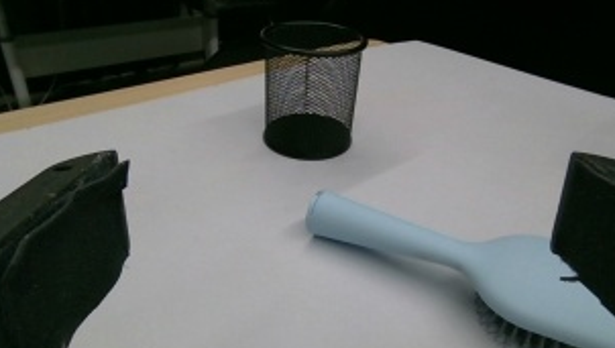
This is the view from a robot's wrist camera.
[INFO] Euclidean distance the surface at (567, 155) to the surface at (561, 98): 17.3 centimetres.
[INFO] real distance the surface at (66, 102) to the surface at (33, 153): 15.7 centimetres.
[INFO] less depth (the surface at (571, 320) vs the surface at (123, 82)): The surface at (571, 320).
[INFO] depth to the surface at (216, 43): 193.2 centimetres.
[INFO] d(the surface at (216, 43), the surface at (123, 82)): 52.8 centimetres.
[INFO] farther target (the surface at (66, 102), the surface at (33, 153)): The surface at (66, 102).
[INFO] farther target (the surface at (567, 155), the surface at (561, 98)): The surface at (561, 98).
